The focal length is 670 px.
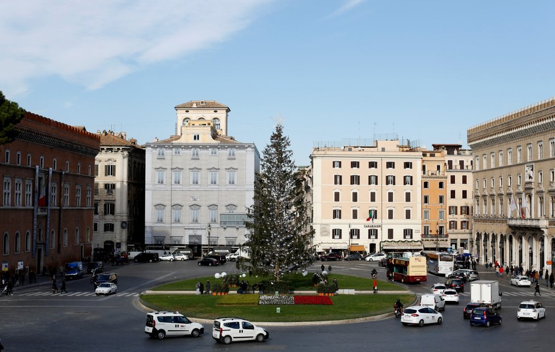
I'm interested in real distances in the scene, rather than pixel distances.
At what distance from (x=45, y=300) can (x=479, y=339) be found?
35.5 m

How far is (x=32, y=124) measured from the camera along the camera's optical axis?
7619 centimetres

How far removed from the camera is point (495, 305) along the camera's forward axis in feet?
163

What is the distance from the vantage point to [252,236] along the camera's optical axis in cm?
6300

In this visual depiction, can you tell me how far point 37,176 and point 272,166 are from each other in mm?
30147

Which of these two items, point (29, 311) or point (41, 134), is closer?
point (29, 311)

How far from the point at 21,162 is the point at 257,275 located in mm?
32206

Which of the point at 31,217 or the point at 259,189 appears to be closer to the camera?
the point at 259,189

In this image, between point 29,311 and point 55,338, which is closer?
point 55,338

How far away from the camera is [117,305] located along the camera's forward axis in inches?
2083

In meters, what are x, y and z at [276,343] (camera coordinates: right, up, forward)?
(-0.05, -9.12, 36.41)

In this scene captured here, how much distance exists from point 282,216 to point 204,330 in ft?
78.4

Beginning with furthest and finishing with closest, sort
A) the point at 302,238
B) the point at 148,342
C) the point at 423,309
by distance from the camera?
the point at 302,238 → the point at 423,309 → the point at 148,342

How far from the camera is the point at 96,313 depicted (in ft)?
157

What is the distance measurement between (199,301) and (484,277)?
4008 cm

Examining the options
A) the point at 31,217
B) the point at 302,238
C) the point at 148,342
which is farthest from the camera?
the point at 31,217

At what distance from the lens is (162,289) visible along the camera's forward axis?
60.2m

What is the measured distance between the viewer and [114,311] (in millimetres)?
49188

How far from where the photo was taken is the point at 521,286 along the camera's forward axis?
233ft

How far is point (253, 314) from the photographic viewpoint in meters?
45.7

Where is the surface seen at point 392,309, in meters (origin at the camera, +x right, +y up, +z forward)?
(8.39, -9.71, 48.72)

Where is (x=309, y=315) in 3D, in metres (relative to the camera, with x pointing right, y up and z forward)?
(2.18, -9.46, 45.34)

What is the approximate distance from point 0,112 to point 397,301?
3070 cm
